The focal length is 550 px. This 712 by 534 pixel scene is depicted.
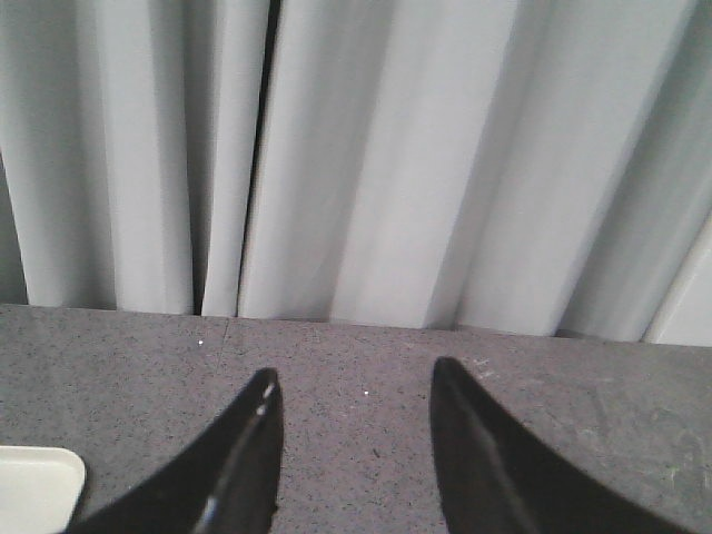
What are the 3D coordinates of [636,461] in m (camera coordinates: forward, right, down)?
(0.562, 0.289, 0.210)

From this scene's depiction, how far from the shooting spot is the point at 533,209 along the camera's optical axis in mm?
651

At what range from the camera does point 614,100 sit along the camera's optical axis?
0.574 meters

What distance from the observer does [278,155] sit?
56.4cm

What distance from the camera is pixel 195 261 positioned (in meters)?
0.652

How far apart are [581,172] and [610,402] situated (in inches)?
10.35

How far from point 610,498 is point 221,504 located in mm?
47

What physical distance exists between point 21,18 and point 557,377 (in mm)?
666

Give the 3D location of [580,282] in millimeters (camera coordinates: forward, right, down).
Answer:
(724, 299, 37)

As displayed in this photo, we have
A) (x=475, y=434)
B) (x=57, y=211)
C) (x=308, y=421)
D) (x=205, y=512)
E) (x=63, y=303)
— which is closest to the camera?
(x=205, y=512)

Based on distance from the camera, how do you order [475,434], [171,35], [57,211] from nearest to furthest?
[475,434] < [171,35] < [57,211]

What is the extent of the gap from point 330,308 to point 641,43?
1.499ft

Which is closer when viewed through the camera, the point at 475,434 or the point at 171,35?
the point at 475,434

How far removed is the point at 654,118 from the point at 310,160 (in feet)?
1.251

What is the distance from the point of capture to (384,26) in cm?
53.9

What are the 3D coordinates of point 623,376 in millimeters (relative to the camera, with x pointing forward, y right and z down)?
(671, 329, 149)

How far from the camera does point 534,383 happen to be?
0.641 meters

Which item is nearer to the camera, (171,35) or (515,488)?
(515,488)

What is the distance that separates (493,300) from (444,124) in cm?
26.7

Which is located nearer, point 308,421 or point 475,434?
point 475,434

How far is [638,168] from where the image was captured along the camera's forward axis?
0.641 m

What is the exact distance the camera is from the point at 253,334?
64.8 cm

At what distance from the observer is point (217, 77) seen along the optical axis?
0.529 meters
